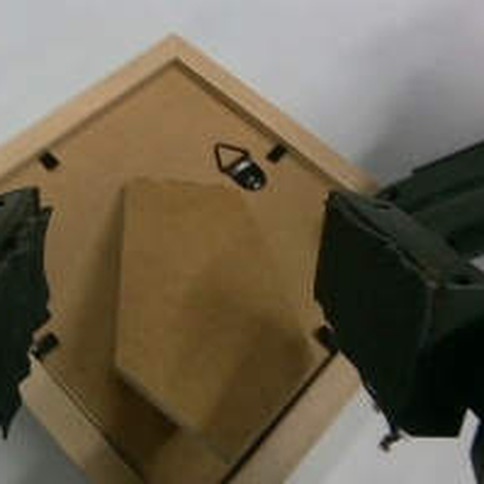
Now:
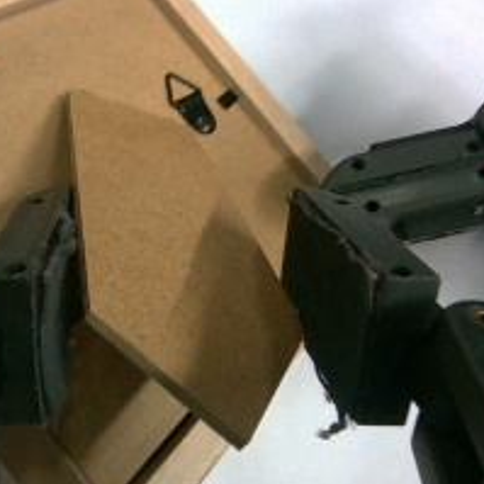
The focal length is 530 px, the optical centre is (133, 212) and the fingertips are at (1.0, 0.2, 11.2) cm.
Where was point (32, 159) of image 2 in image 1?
[105, 242]
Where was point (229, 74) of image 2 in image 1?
[274, 131]
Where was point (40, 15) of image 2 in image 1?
[102, 125]
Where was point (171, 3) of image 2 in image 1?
[212, 84]
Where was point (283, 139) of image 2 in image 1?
[335, 179]
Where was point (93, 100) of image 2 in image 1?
[147, 185]
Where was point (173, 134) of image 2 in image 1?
[219, 199]
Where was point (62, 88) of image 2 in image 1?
[123, 180]
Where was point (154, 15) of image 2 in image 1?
[200, 97]
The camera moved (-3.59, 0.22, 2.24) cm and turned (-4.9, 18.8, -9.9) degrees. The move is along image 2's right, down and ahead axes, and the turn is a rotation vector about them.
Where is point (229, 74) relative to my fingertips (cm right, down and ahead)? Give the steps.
Same point in image 1: (274, 131)
Lens distortion: small
Corrected for the turn = (274, 131) rotated by (4.9, -18.8, 9.9) degrees = (114, 98)
Parallax in x = 114 - 229 = -115 px
Pixels from centre = 114 - 133 = -19 px
Depth = (focal length × move right - pixels from centre × move ahead) / parallax = (530 × (-3.59) - (-19) × 2.24) / (-115) = (-1902.7 - (-42.56)) / (-115) = -1860.14 / (-115) = 16.2 cm
Right of the camera = (x - centre x) × depth / focal length = (229 - 133) × 16.2 / 530 = 2.9 cm
Down from the camera = (y - centre y) × depth / focal length = (74 - 212) × 16.2 / 530 = -4.2 cm
Offset = (right, down, depth) - fingertips = (2.9, -4.2, 16.2) - (1.0, 0.2, 11.2) = (1.9, -4.4, 5.0) cm
Between the fingers? no
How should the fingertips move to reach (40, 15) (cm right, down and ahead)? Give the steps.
Same point in image 1: (102, 125)
Lens distortion: small
Corrected for the turn = (102, 125) rotated by (4.9, -18.8, 9.9) degrees = (-63, 49)
Parallax in x = -63 - 40 = -103 px
Pixels from centre = -63 - 133 = -196 px
Depth = (focal length × move right - pixels from centre × move ahead) / parallax = (530 × (-3.59) - (-196) × 2.24) / (-103) = (-1902.7 - (-439.04)) / (-103) = -1463.66 / (-103) = 14.2 cm
Right of the camera = (x - centre x) × depth / focal length = (40 - 133) × 14.2 / 530 = -2.5 cm
Down from the camera = (y - centre y) × depth / focal length = (15 - 212) × 14.2 / 530 = -5.3 cm
Offset = (right, down, depth) - fingertips = (-2.5, -5.3, 14.2) - (1.0, 0.2, 11.2) = (-3.5, -5.5, 3.0) cm
Between the fingers? no
